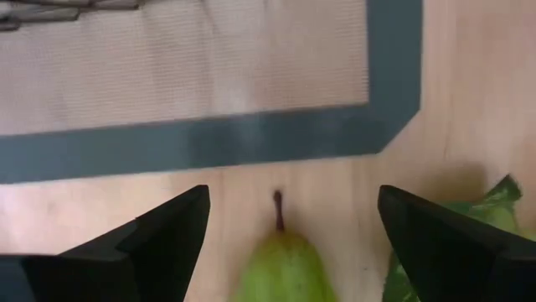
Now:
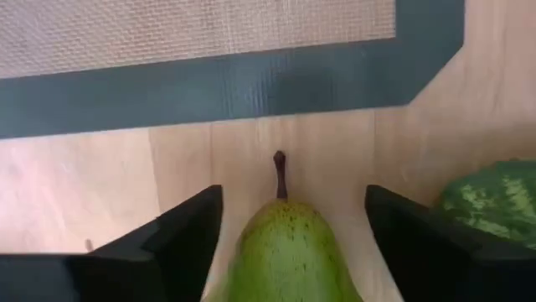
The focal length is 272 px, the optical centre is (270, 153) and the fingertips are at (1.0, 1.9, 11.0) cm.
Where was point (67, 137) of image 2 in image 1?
[97, 179]
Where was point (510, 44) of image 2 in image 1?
[455, 109]
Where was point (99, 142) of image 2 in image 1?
[125, 184]
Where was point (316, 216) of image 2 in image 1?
[307, 246]
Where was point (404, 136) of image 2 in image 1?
[376, 177]
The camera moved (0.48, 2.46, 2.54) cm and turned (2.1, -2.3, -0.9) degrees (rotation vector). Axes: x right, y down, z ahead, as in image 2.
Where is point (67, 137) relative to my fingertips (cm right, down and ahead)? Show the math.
Same point in image 1: (97, 179)
Lens distortion: small
Corrected for the turn = (97, 179) rotated by (-2.1, 2.3, 0.9) degrees = (111, 186)
Disparity in y = 186 - 137 = 49 px
Pixels from centre = 186 - 153 = 33 px
Depth = (focal length * move down - pixels from centre * move ahead) / disparity = (272 * 2.46 - 33 * 2.54) / 49 = (669.12 - 83.82) / 49 = 585.3 / 49 = 11.9 cm
Right of the camera = (x - centre x) * depth / focal length = (67 - 270) * 11.9 / 272 = -8.9 cm
Down from the camera = (y - centre y) * depth / focal length = (137 - 153) * 11.9 / 272 = -0.7 cm
Offset = (right, down, depth) - fingertips = (-8.9, -0.7, 11.9) - (1.0, 1.9, 11.0) = (-9.9, -2.6, 0.9) cm
If I closed now, would that point be between the fingertips? no
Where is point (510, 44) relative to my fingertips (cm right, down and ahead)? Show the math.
Same point in image 1: (455, 109)
Lens distortion: small
Corrected for the turn = (455, 109) rotated by (-2.1, 2.3, 0.9) degrees = (471, 121)
Disparity in y = 121 - 44 = 77 px
Pixels from centre = 121 - 153 = -32 px
Depth = (focal length * move down - pixels from centre * move ahead) / disparity = (272 * 2.46 - (-32) * 2.54) / 77 = (669.12 - (-81.28)) / 77 = 750.4 / 77 = 9.7 cm
Right of the camera = (x - centre x) * depth / focal length = (510 - 270) * 9.7 / 272 = 8.6 cm
Down from the camera = (y - centre y) * depth / focal length = (44 - 153) * 9.7 / 272 = -3.9 cm
Offset = (right, down, depth) - fingertips = (8.6, -3.9, 9.7) - (1.0, 1.9, 11.0) = (7.6, -5.8, -1.3) cm
If I closed now, would that point be between the fingertips? no
